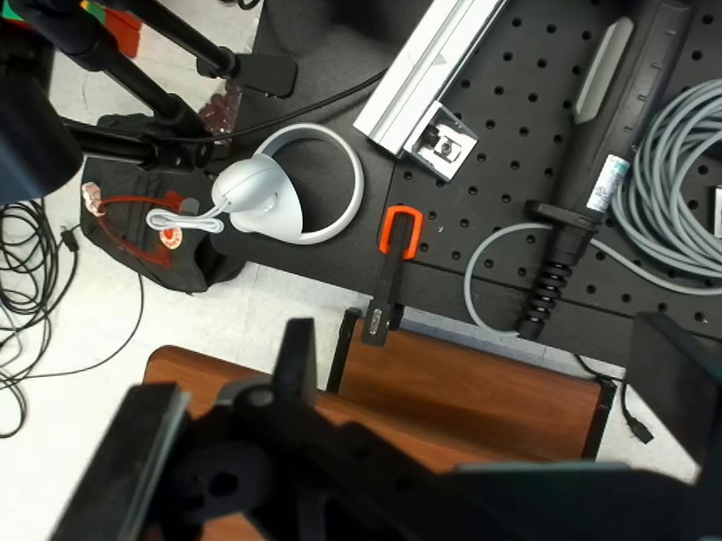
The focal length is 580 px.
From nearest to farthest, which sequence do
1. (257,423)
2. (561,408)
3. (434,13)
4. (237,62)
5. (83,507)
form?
(83,507)
(257,423)
(434,13)
(237,62)
(561,408)

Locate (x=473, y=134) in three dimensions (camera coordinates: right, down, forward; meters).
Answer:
(0.089, -0.108, 0.459)

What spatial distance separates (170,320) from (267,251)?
967mm

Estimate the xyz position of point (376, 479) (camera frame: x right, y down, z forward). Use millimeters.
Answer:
(2, 31, 86)

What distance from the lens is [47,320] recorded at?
145.1 centimetres

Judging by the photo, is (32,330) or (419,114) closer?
(419,114)

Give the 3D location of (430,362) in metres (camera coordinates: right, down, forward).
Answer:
(0.137, 0.181, 1.134)

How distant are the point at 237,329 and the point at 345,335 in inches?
11.11

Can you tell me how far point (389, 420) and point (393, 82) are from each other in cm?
26.0

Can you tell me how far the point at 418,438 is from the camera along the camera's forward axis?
17.19 inches

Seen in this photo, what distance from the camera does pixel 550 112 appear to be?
0.453 m

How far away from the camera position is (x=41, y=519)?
145.7cm

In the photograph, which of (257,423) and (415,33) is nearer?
(257,423)

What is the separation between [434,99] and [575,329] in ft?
0.693

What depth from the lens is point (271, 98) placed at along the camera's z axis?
0.514m

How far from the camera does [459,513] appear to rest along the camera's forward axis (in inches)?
3.02

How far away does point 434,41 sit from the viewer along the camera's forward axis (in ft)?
1.451

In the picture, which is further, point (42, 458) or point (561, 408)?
point (42, 458)

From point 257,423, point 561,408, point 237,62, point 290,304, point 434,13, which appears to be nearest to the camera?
point 257,423

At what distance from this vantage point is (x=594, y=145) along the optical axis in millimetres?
411

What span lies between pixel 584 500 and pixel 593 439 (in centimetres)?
110.4

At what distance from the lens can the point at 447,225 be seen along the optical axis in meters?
0.475

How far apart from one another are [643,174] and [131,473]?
0.432m
